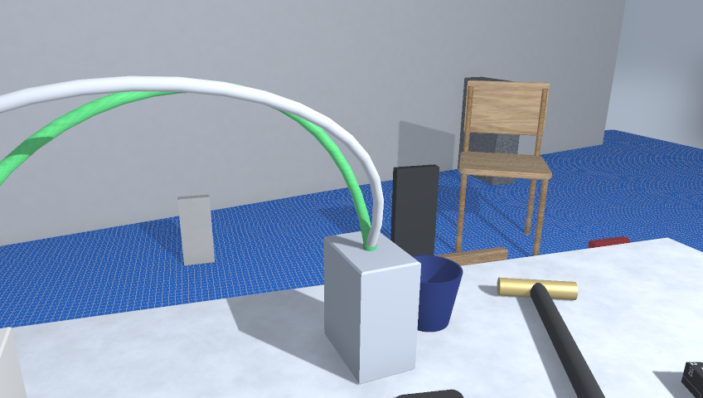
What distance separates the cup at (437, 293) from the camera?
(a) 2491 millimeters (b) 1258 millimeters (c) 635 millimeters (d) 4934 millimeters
(c)
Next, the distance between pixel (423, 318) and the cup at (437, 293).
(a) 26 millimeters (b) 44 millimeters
(b)
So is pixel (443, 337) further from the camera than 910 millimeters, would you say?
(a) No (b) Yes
(a)
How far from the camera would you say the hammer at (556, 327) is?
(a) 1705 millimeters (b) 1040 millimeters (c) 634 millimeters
(c)
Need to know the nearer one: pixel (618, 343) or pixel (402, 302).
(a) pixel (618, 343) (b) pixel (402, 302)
(b)
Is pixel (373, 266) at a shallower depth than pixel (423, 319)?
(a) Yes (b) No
(a)
